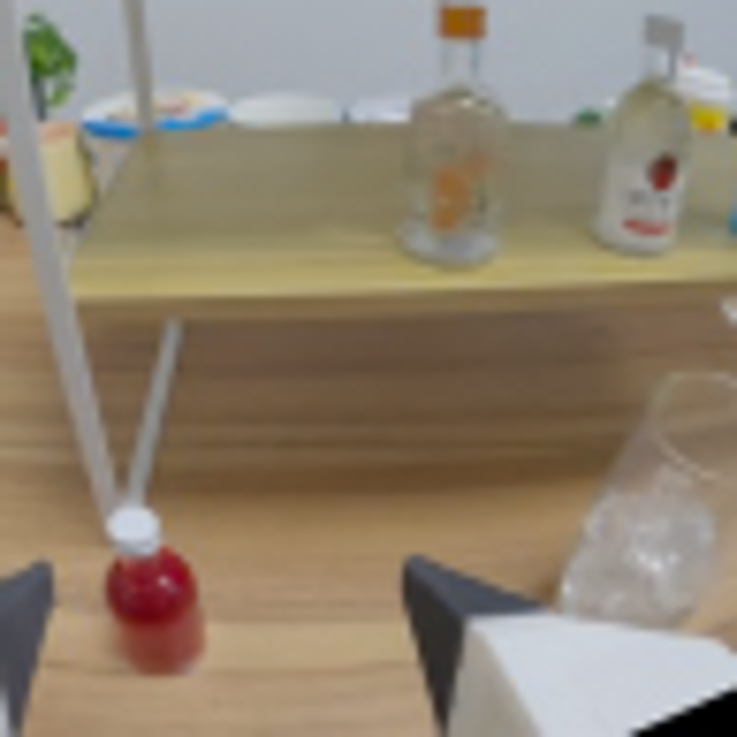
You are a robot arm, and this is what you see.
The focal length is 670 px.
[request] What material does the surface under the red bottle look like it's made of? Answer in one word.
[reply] Wood
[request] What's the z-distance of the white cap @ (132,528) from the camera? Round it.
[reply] 22 centimeters
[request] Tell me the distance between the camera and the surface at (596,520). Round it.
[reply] 26 centimeters
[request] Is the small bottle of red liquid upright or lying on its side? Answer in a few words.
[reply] It's upright
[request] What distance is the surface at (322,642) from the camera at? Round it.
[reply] 30 centimeters
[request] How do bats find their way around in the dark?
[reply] Most bats make high-pitched sounds and listen for the echoes.
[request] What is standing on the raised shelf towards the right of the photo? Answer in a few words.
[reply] Two clear bottles
